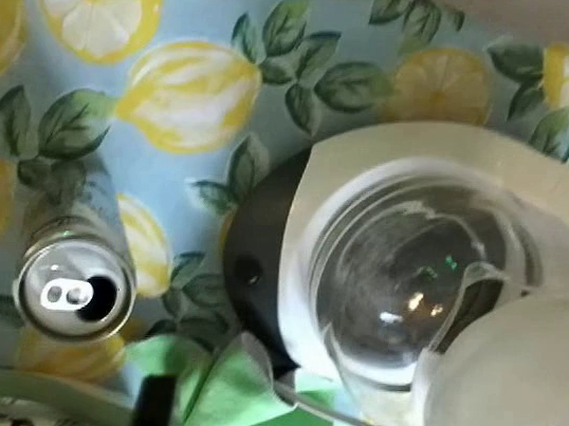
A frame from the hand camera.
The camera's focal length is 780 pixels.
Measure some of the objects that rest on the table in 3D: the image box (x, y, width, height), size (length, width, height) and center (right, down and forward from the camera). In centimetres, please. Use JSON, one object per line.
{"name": "soda can", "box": [13, 165, 122, 177], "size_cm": [5.5, 5.3, 15.6], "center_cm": [-11.5, 1.2, 42.3]}

